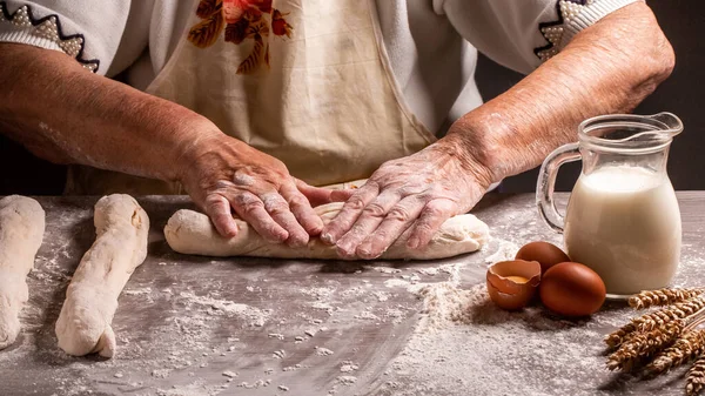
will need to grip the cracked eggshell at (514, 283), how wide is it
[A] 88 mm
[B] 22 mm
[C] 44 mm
C
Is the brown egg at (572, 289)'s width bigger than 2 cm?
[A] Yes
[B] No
A
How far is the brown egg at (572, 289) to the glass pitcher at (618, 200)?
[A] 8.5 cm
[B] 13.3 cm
A
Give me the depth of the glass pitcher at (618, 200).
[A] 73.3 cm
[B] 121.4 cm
B
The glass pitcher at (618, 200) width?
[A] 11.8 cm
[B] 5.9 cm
A
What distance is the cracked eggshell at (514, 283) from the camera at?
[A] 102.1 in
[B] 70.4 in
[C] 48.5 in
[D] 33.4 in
C
